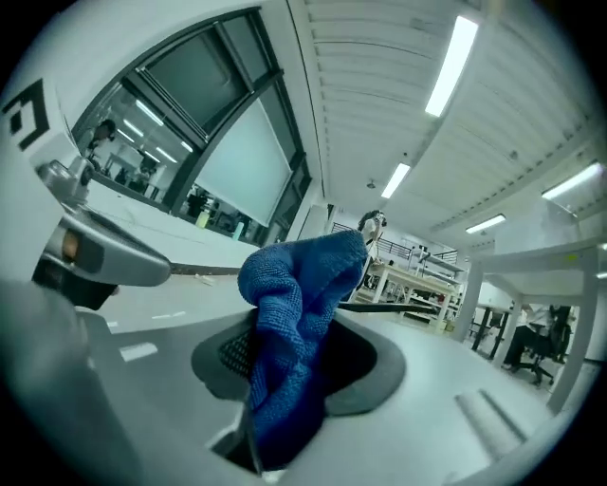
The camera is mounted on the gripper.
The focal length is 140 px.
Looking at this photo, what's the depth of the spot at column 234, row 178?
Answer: 5.0 ft
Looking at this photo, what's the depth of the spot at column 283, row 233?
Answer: 10.5 ft
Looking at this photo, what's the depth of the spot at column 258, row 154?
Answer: 5.5 ft
